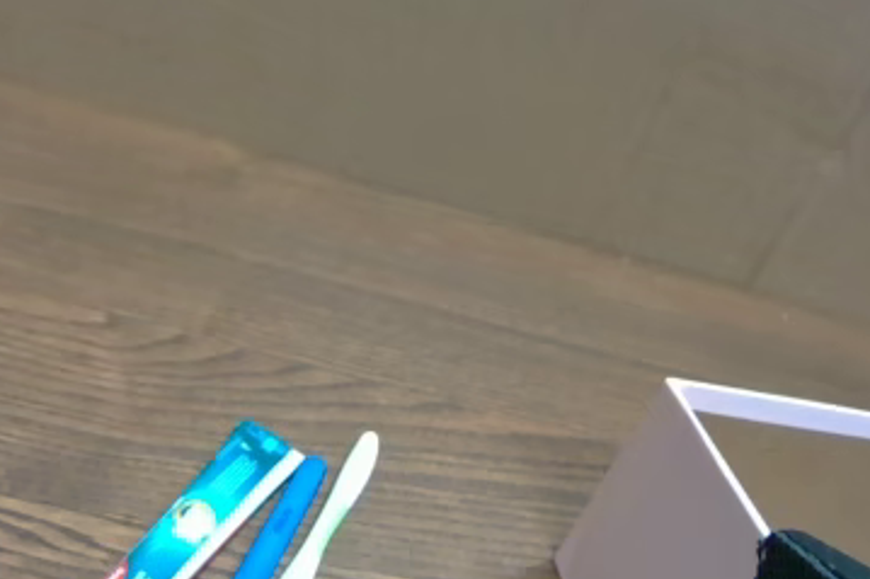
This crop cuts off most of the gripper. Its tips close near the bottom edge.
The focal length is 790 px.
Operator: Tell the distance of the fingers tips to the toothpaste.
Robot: 9.1 inches
